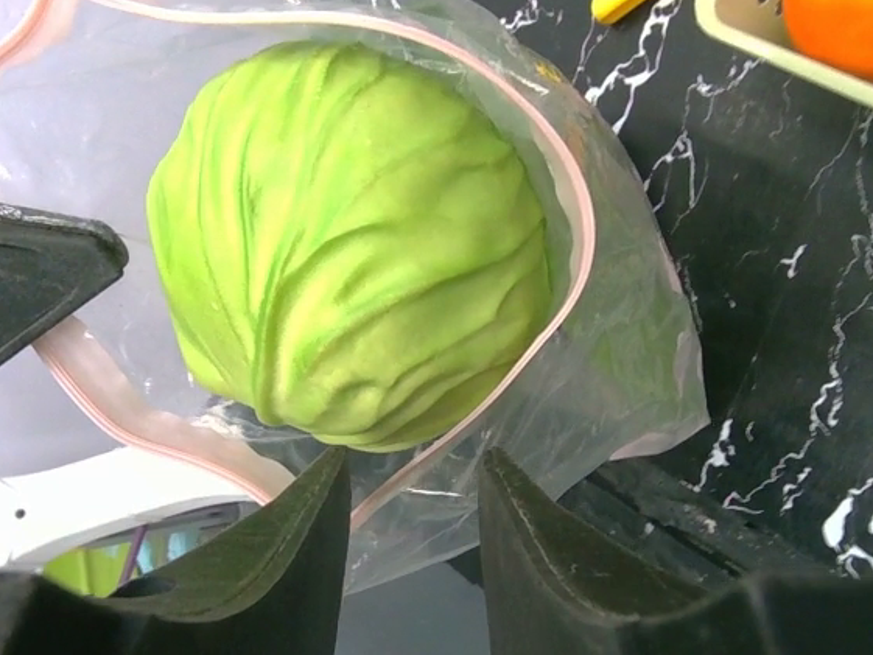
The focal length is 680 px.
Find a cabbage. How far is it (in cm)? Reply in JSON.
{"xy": [344, 209], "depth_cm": 15.9}
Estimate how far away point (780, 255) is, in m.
0.335
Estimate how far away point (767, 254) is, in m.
0.339
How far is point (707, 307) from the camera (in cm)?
36.4
